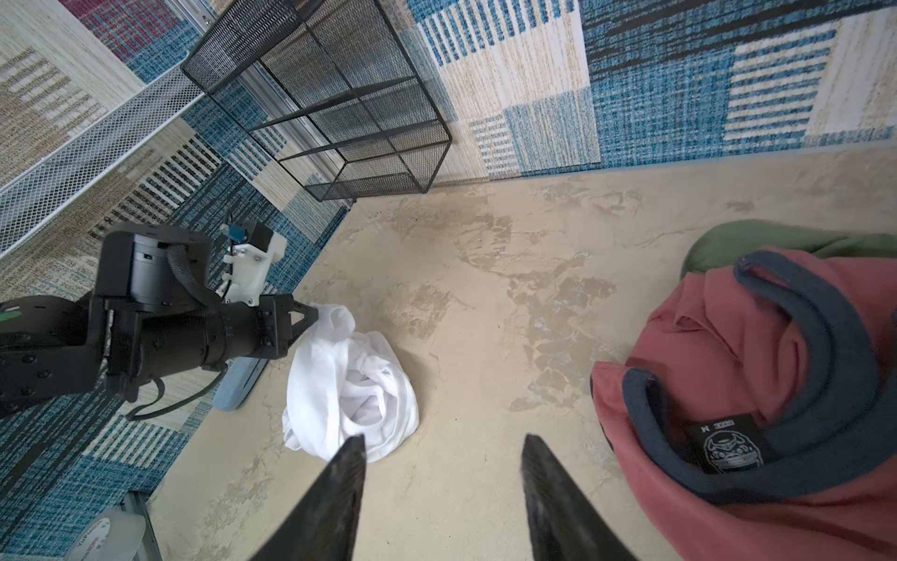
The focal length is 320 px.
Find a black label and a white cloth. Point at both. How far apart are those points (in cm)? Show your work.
Black label: at (730, 447), depth ≈ 18.9 cm
White cloth: at (350, 394), depth ≈ 38.1 cm
Gap across the image ≈ 28.7 cm
Depth gap = 38.1 - 18.9 = 19.2 cm
Straight-line distance = √(gap across the image² + depth gap²) = √(28.7² + 19.2²) = 34.5 cm
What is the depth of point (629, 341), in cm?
31.5
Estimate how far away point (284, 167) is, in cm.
75.1
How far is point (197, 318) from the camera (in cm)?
29.7
